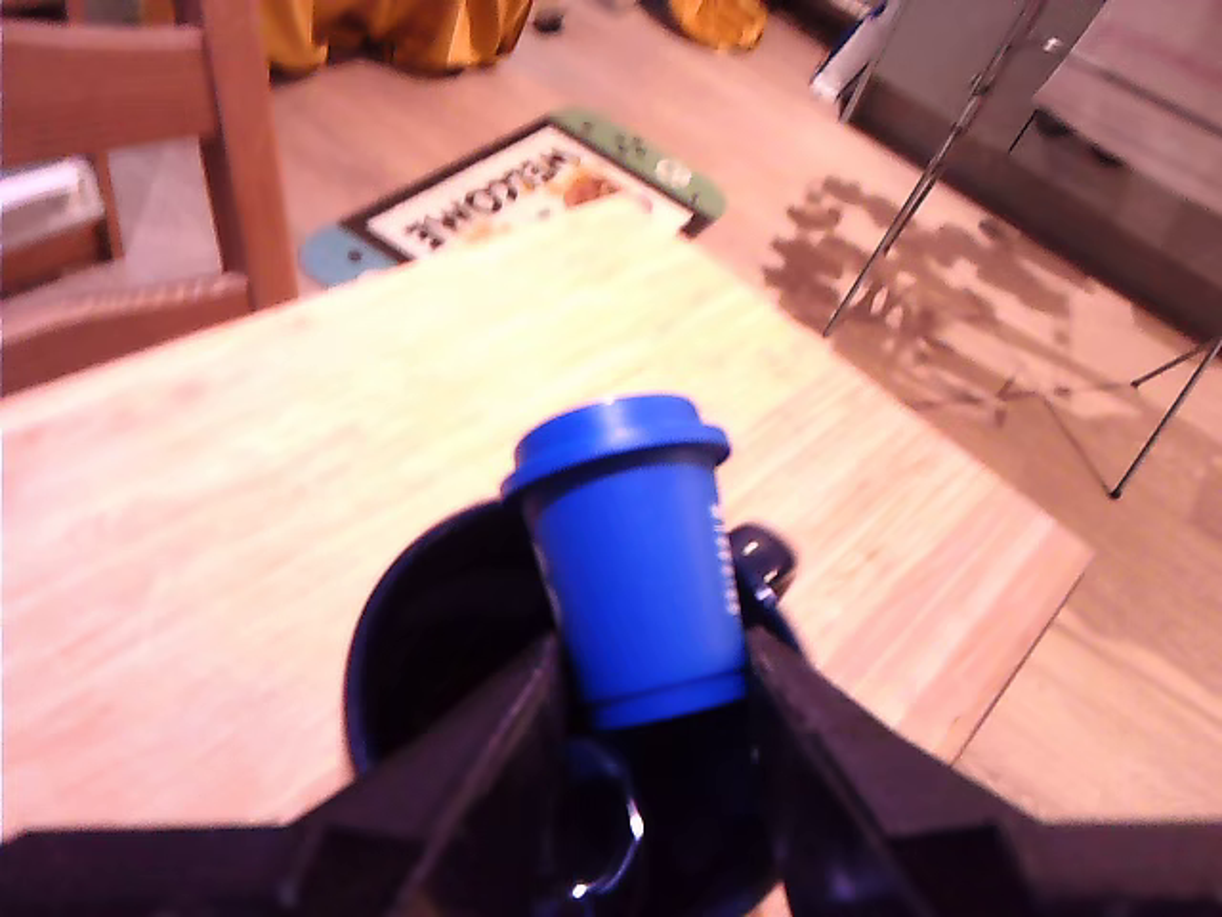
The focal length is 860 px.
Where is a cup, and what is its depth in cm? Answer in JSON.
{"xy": [613, 486], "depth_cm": 11.7}
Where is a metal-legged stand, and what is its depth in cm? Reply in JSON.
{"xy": [990, 67], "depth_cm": 142.6}
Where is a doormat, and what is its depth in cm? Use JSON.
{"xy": [566, 161], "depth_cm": 177.2}
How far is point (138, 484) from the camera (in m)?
0.252
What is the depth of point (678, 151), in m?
1.936
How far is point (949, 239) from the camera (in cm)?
203.3
